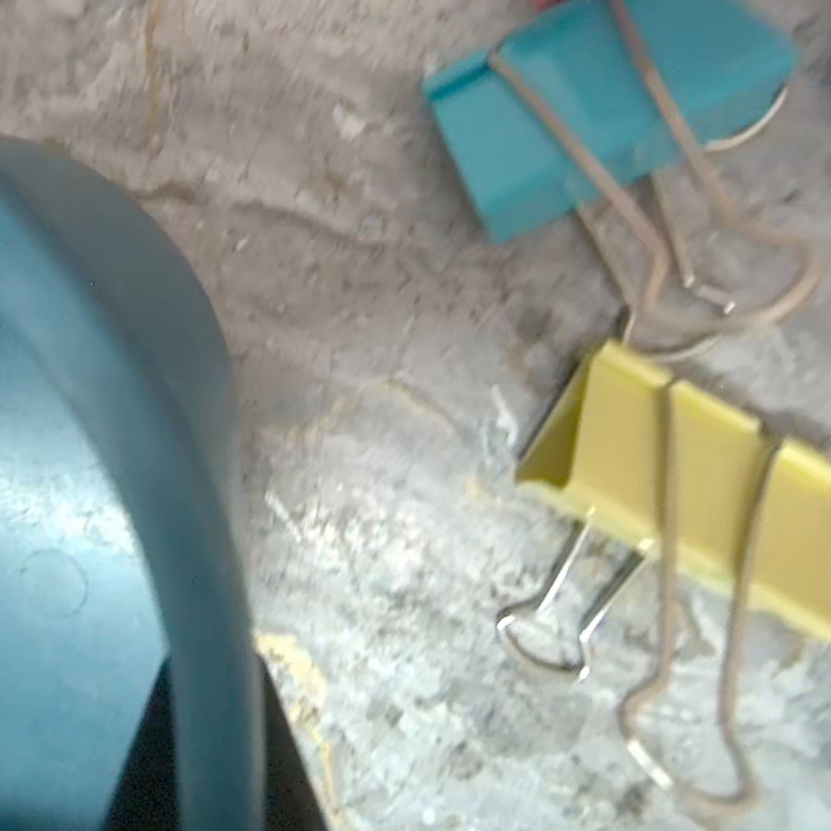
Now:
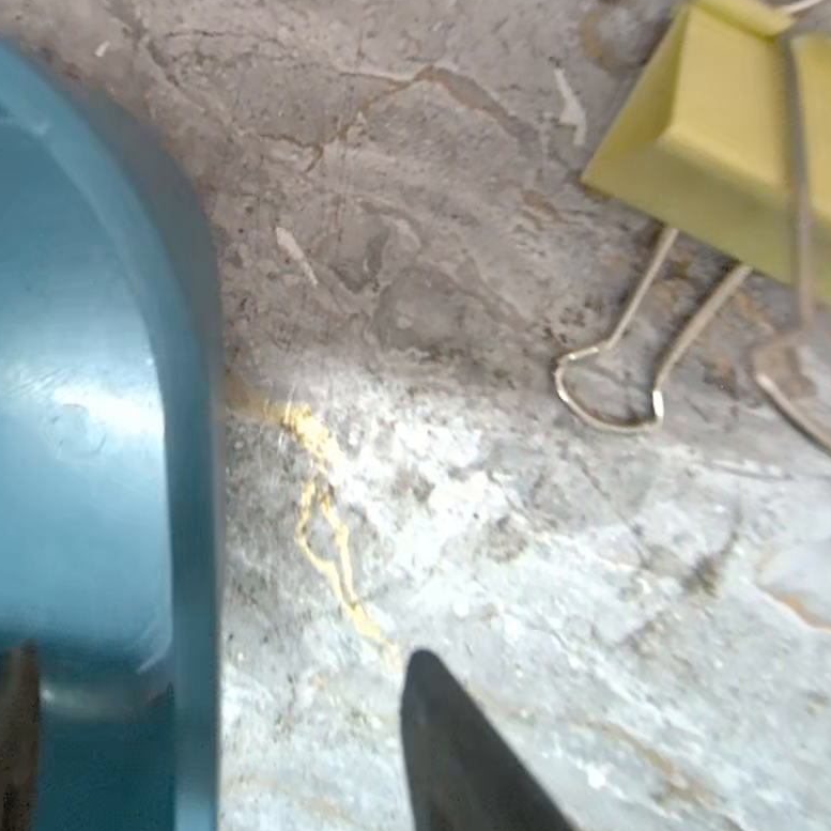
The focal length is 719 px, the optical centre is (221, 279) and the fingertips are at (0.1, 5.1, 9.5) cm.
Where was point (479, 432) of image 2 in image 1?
[439, 670]
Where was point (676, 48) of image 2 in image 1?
[579, 397]
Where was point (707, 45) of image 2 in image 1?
[602, 394]
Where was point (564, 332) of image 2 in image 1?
[506, 591]
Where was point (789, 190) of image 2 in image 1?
[660, 536]
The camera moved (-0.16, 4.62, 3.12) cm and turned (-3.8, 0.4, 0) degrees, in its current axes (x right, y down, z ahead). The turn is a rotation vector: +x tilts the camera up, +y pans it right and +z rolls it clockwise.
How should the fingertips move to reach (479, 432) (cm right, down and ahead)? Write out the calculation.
Same point in image 1: (439, 670)
Lens distortion: small, but non-square pixels can throw off triangulation
Depth by eye ≈ 14.5 cm
Right of the camera ≈ 5.2 cm
Down from the camera ≈ 2.9 cm
Offset = (right, down, depth) - fingertips = (5.2, 2.9, 14.5) - (0.1, 5.1, 9.5) = (5.1, -2.2, 5.0) cm
Between the fingers? no
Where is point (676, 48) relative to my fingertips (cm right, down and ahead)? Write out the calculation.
Same point in image 1: (579, 397)
Lens distortion: small, but non-square pixels can throw off triangulation
Depth by eye ≈ 11.2 cm
Right of the camera ≈ 7.1 cm
Down from the camera ≈ -3.4 cm
Offset = (right, down, depth) - fingertips = (7.1, -3.4, 11.2) - (0.1, 5.1, 9.5) = (7.0, -8.5, 1.7) cm
Between the fingers? no
